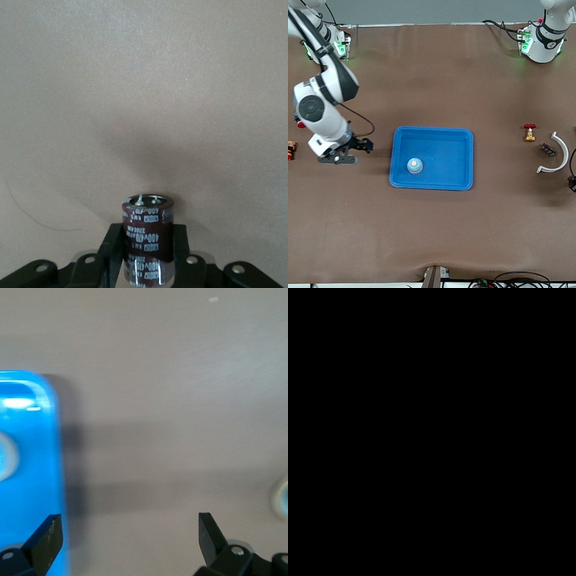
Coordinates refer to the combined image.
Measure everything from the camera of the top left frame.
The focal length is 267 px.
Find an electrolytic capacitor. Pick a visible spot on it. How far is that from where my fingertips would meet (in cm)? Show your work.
Where the fingertips would meet: pixel (147, 248), depth: about 16.4 cm
Electrolytic capacitor: pixel (147, 230), depth: about 14.1 cm
Forward = object depth - fingertip depth = 14.1 - 16.4 = -2.3 cm
Right of the fingertips: about 0.1 cm
Down from the fingertips: about -1.8 cm
Total distance = sqrt(forward^2 + right^2 + down^2) = sqrt((-2.3)^2 + 0.1^2 + (-1.8)^2) = 2.9 cm
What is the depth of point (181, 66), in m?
0.16
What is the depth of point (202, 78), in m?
0.16
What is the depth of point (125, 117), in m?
0.17
